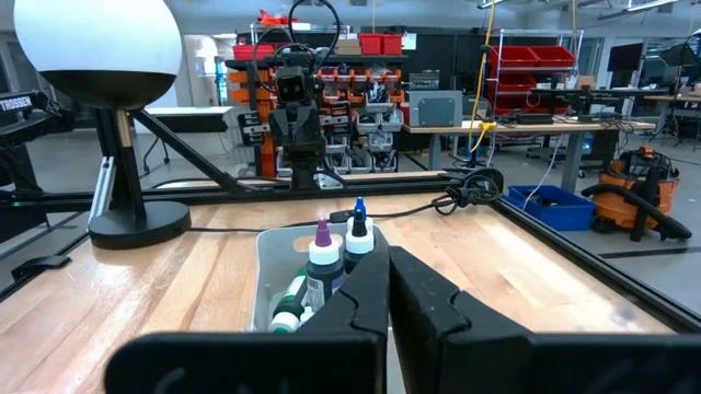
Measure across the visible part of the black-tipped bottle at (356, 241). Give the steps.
True span ≈ 2.7 cm
Edge pixels: (345, 241), (373, 243)
Span in pixels = √((373 − 345)² + (243 − 241)²) = 28 px
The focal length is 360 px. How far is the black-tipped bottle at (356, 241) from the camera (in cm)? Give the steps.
Distance from the camera = focal length × true span / span in pixels = 360 × 2.7 / 28 = 34.7 cm
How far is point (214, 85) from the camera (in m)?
4.33
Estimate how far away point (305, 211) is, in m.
0.69
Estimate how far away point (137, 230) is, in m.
0.55
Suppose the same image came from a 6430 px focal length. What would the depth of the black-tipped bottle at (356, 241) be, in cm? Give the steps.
Distance from the camera = focal length × true span / span in pixels = 6430 × 2.7 / 28 = 620.0 cm
